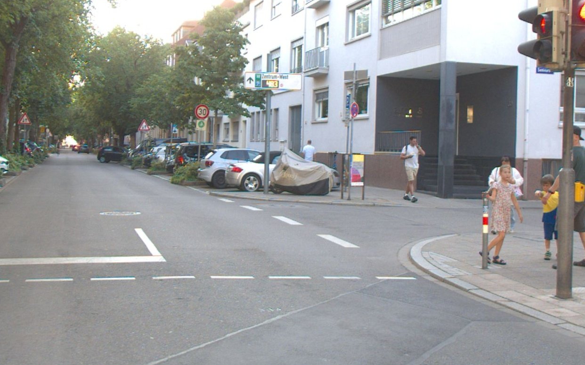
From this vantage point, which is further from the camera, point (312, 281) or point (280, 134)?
point (280, 134)

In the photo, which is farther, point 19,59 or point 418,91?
point 19,59

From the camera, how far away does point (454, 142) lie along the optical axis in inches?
930

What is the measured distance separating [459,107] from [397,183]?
366 centimetres

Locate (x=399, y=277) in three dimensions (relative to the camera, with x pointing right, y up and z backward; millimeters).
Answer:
(1301, -1097, -9387)

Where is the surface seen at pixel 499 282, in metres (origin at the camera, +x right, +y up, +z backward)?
(2.42, -1.12, -9.10)

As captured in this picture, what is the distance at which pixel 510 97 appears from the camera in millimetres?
24753

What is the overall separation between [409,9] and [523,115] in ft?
18.5

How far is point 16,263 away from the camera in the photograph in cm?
944

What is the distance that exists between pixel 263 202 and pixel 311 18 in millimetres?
17992

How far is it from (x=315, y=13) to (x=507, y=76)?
13372 mm

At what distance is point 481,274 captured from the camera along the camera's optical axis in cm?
958

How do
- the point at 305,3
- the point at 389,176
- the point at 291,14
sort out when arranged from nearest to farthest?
the point at 389,176 < the point at 305,3 < the point at 291,14

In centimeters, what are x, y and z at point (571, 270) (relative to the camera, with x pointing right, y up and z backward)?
(355, -106, -995)

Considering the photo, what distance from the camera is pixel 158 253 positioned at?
1049 cm

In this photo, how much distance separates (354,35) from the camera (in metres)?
31.9

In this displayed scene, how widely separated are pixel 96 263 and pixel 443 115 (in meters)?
16.3

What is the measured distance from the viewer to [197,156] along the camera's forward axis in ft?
111

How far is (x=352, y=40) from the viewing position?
3155cm

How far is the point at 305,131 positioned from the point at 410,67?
1153 cm

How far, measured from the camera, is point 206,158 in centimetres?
2813

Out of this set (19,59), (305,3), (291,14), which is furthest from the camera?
(291,14)
